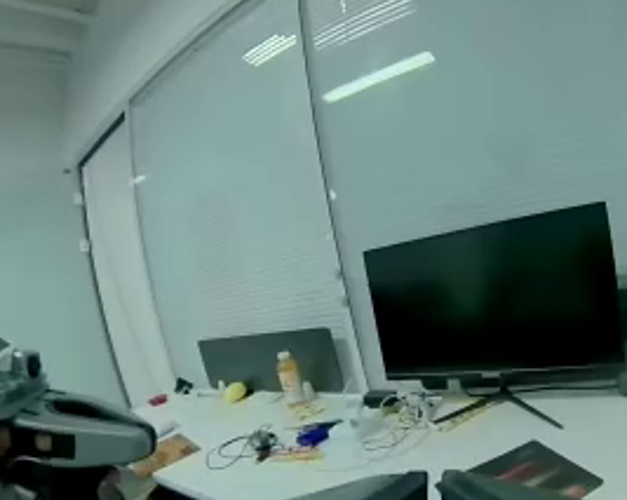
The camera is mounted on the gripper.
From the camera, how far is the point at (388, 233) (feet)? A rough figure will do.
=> 4 feet.
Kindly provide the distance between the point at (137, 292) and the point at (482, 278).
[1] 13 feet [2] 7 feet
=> 2
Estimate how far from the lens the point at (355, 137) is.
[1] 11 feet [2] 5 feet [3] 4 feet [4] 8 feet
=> 3
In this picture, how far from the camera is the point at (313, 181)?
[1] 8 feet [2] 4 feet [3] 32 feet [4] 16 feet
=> 2
